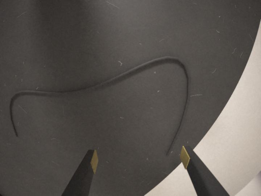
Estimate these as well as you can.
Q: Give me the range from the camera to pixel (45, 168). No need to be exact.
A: 8 in
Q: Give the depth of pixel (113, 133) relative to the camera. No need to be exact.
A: 6 in
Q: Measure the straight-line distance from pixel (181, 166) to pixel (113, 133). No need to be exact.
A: 67 in
